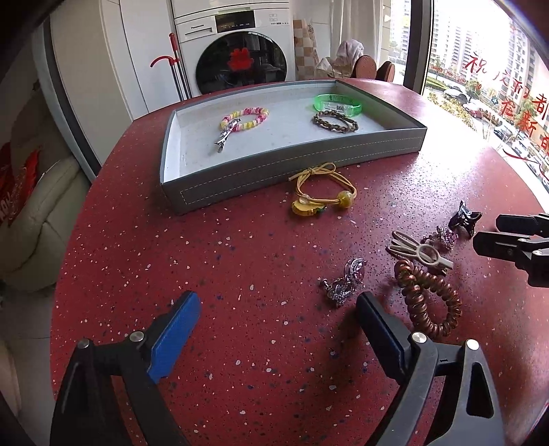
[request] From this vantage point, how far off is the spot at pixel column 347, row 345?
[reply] 10.3 centimetres
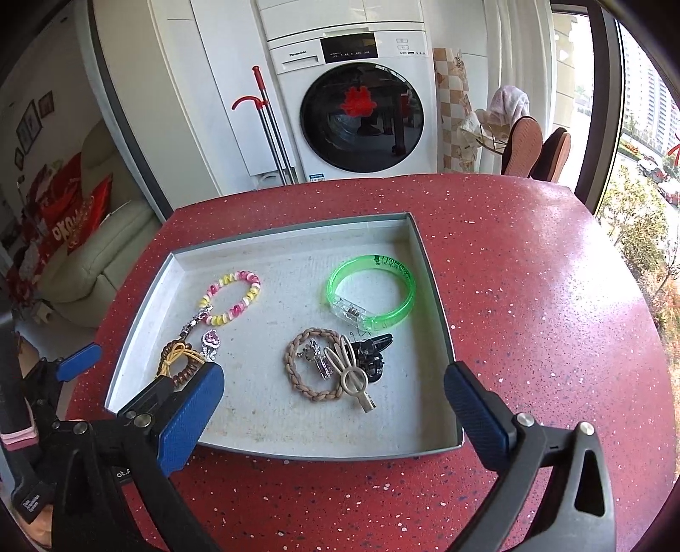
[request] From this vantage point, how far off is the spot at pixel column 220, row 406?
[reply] 18.3 centimetres
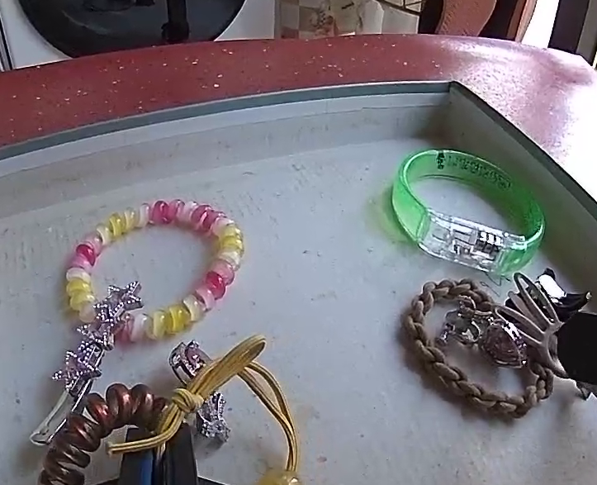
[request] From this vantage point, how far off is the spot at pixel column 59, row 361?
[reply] 15.3 centimetres
